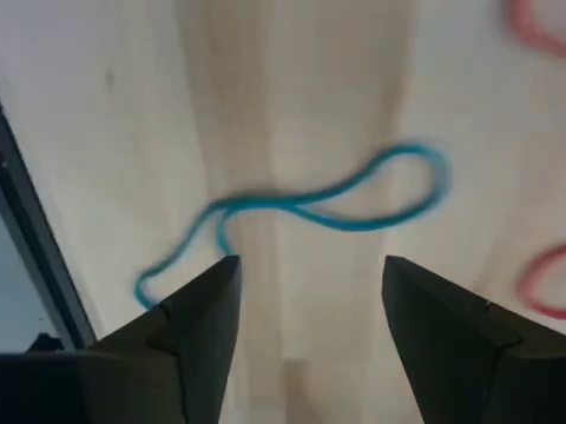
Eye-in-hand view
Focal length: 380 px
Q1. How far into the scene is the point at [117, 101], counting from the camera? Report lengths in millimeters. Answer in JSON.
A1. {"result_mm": 133}

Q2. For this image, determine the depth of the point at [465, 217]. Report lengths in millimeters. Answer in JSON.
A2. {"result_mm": 149}

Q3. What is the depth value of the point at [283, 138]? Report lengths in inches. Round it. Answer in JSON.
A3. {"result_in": 5}

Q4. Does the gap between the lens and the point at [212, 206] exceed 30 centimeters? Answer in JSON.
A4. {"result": false}

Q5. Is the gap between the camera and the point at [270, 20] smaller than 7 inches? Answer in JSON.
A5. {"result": true}

